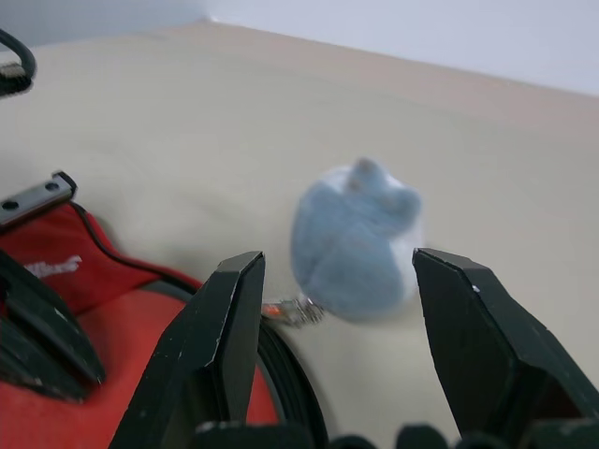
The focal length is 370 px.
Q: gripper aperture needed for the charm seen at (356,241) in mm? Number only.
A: 64
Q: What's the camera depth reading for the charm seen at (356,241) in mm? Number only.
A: 171
